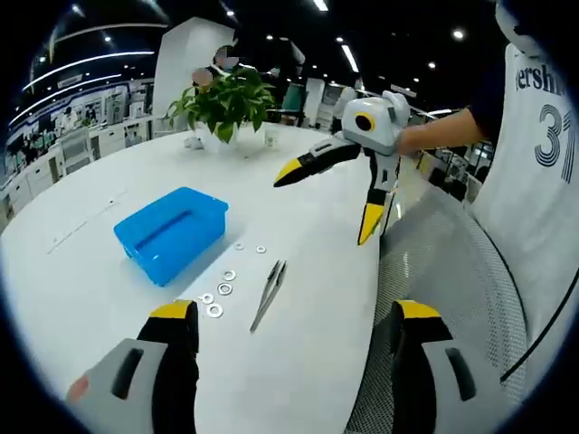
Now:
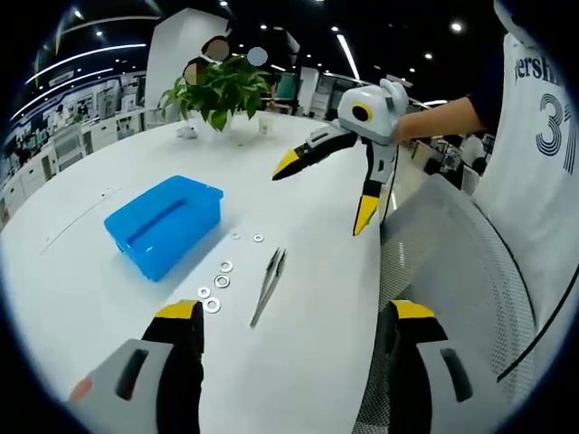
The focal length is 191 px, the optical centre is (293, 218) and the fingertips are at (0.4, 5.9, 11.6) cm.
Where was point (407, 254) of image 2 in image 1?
[406, 266]
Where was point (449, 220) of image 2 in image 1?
[448, 230]
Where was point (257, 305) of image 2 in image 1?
[257, 312]
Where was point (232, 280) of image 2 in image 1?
[235, 288]
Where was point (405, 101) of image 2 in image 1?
[407, 112]
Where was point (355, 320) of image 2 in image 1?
[351, 329]
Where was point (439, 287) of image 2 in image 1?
[436, 298]
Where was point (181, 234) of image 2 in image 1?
[187, 243]
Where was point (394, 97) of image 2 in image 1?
[396, 107]
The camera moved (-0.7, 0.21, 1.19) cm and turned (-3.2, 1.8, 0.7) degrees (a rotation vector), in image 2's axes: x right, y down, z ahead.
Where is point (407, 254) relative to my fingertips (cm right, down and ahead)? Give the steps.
In image 1: (406, 266)
Lens distortion: too large to triangulate
Depth ≈ 28.2 cm
Right of the camera ≈ 19.6 cm
Down from the camera ≈ 6.2 cm
From the fingertips = (right, down, depth) - fingertips = (19.6, 6.2, 28.2) - (0.4, 5.9, 11.6) = (19.2, 0.3, 16.6) cm
Between the fingers? no
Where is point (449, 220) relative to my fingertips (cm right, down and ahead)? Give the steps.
In image 1: (448, 230)
Lens distortion: too large to triangulate
Depth ≈ 22.4 cm
Right of the camera ≈ 24.3 cm
Down from the camera ≈ 0.3 cm
From the fingertips = (right, down, depth) - fingertips = (24.3, 0.3, 22.4) - (0.4, 5.9, 11.6) = (23.9, -5.6, 10.8) cm
Between the fingers? no
